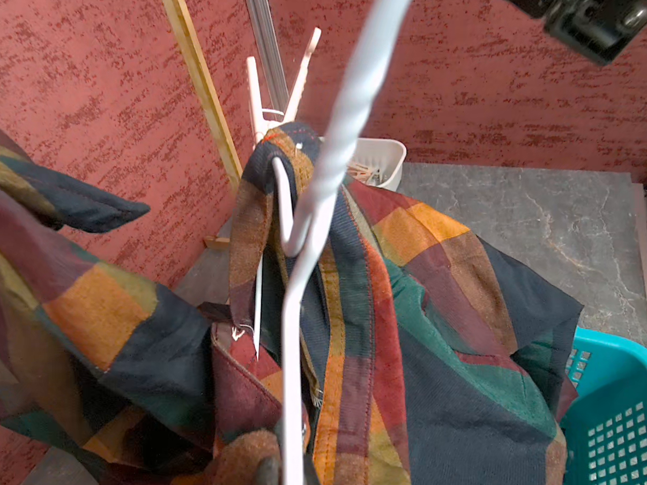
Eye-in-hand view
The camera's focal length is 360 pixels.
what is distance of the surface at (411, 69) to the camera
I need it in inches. 29.8 in.
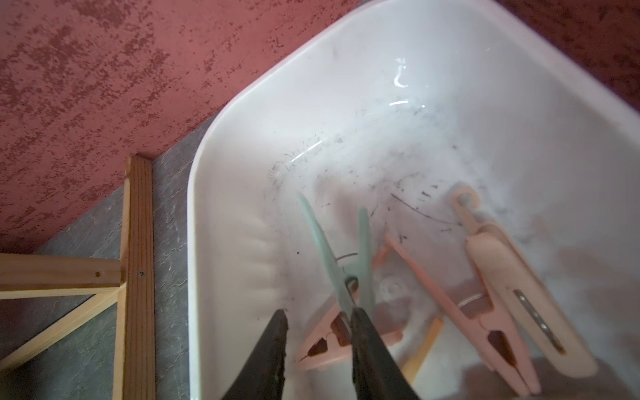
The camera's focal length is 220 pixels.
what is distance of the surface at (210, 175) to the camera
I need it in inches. 5.7 in.
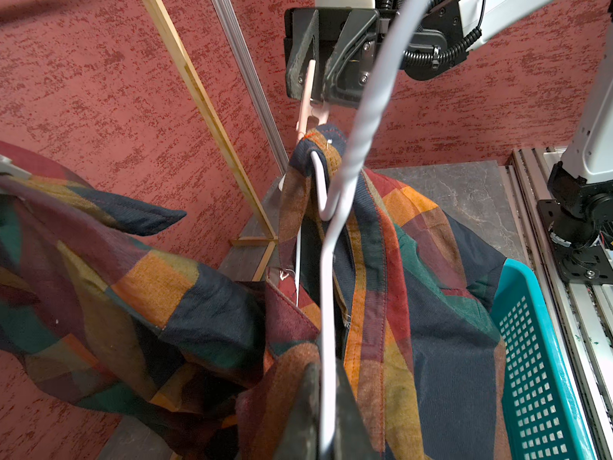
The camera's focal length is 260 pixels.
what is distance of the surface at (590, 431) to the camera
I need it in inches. 12.0 in.
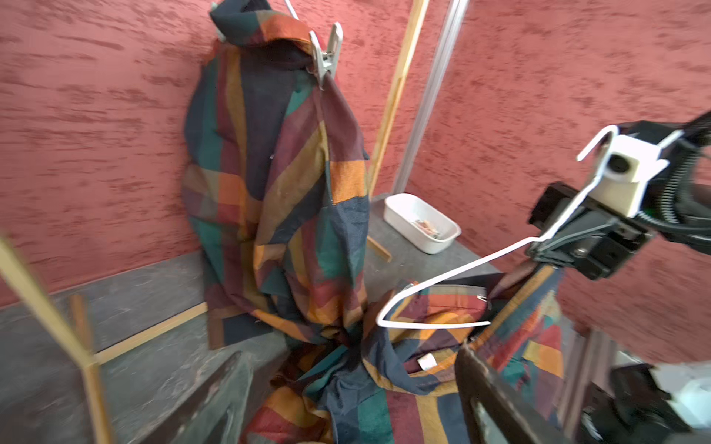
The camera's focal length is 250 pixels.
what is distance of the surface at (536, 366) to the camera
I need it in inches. 13.2 in.
